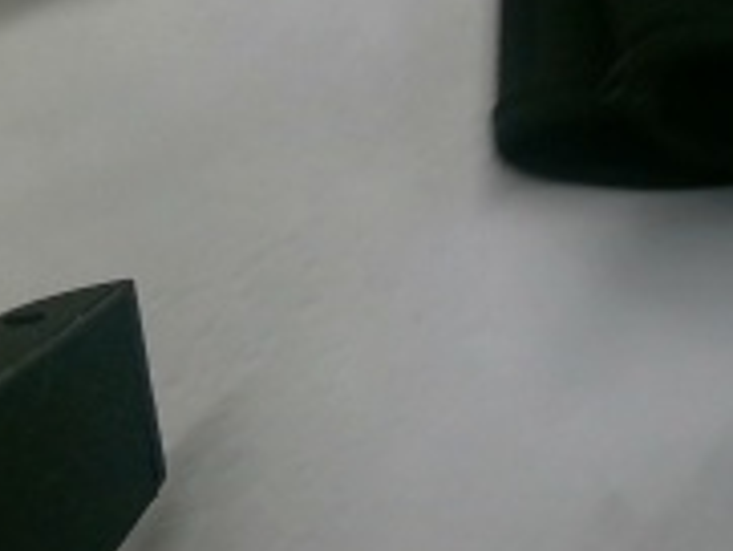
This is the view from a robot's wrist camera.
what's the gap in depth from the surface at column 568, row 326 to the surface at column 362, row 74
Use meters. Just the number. 0.023
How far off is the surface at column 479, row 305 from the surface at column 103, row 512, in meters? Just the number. 0.054
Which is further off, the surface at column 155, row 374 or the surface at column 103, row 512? surface at column 155, row 374
